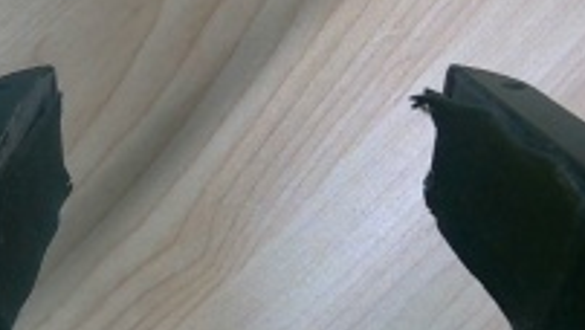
### the depth at the point at (24, 267) in centimetres?
8.7 centimetres.

### camera to the point at (346, 143) distance pls
Measure in centimetres.
18.7 centimetres.

### Find the distance between the point at (302, 204) and the camera. Measure in centimetres.
18.4 centimetres.

### the depth at the point at (79, 117) in centimetres?
17.1 centimetres.

### Estimate how far from the lens the point at (470, 282) is. Measure in centimetres.
19.4 centimetres.

